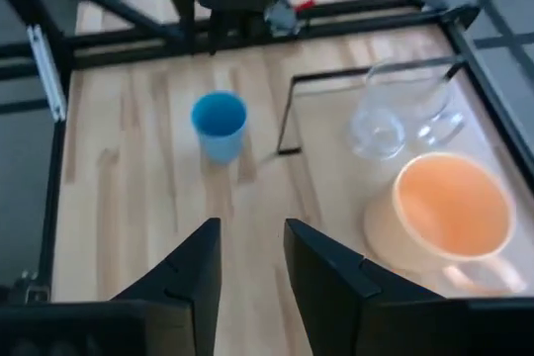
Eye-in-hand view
<question>Is my hand nearer to the small blue cup at (219, 125) or to the orange mug at (450, 214)?</question>
<answer>the orange mug</answer>
